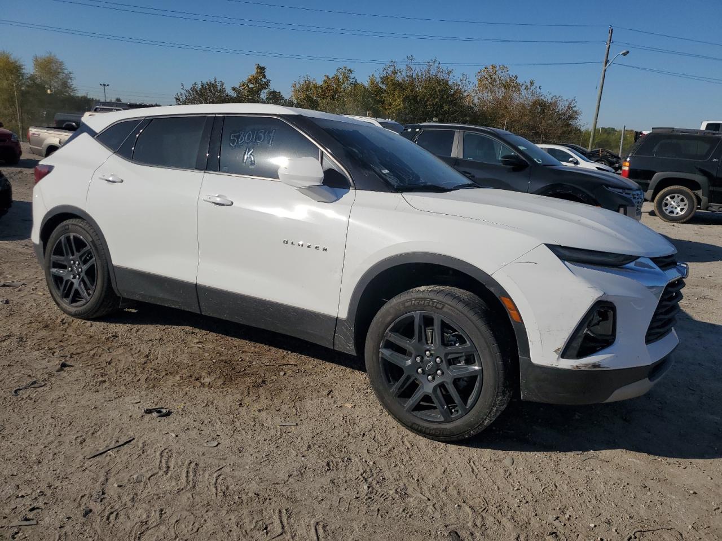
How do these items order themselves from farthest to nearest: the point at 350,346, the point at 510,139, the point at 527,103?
the point at 527,103, the point at 510,139, the point at 350,346

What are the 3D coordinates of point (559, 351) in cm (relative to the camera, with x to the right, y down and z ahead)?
(97, 39, 279)

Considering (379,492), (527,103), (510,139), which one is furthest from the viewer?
(527,103)

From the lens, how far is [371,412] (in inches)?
138

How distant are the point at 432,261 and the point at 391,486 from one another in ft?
3.80

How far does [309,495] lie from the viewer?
264 centimetres

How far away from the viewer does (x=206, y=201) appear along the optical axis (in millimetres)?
3846

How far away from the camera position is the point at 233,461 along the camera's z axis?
2.87 meters

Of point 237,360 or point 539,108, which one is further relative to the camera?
point 539,108

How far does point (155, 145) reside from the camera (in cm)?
429

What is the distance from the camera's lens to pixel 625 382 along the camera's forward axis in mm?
2893

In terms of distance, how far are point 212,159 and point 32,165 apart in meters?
16.6

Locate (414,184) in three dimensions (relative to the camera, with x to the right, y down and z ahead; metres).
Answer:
(0.34, -0.55, 3.66)

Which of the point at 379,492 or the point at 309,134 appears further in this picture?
the point at 309,134

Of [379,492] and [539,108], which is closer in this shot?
[379,492]

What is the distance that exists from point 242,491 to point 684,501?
211 centimetres

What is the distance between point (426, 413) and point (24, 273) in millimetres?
5107

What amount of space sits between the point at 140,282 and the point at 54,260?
1.00 metres

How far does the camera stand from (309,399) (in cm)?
361

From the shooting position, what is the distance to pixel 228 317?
12.8 ft

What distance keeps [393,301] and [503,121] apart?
41260 millimetres

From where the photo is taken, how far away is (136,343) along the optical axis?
14.4ft

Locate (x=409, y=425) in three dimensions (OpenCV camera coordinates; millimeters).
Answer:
(270, 869, 3199)
